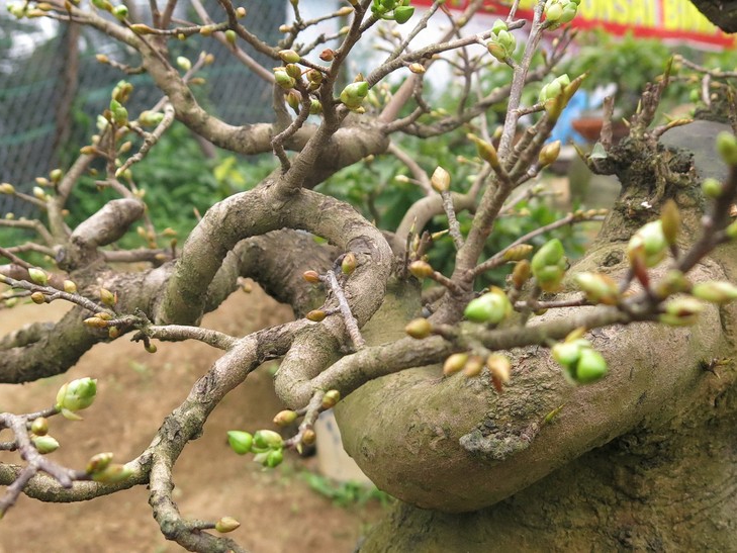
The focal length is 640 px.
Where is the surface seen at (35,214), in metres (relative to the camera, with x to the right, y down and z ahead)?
(-2.62, -0.49, 5.07)

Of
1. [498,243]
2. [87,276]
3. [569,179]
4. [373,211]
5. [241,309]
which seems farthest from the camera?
[569,179]

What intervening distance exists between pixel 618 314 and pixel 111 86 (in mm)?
5738

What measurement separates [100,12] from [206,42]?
1065mm

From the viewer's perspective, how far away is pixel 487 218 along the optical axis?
83 centimetres

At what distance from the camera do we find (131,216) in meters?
1.64

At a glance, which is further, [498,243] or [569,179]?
[569,179]

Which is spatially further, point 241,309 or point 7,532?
point 241,309

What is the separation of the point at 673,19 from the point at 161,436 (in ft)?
27.2

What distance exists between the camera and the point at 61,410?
0.76m

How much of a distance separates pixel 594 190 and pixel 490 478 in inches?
191

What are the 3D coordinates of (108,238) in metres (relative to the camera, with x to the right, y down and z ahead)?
(-0.65, -0.10, 1.61)

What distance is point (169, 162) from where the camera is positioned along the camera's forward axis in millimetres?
5842

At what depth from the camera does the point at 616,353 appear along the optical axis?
39.0 inches

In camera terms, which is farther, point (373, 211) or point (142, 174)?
point (142, 174)

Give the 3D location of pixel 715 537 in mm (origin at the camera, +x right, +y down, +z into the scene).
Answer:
(639, 481, 1186)

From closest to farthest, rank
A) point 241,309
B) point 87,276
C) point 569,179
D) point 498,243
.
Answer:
point 87,276 → point 498,243 → point 241,309 → point 569,179

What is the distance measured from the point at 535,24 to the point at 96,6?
101 centimetres

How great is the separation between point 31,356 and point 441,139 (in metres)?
2.66

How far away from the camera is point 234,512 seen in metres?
3.16

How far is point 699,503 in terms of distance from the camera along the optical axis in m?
1.20

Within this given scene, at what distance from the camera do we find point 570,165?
6146mm

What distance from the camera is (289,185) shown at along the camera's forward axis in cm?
115
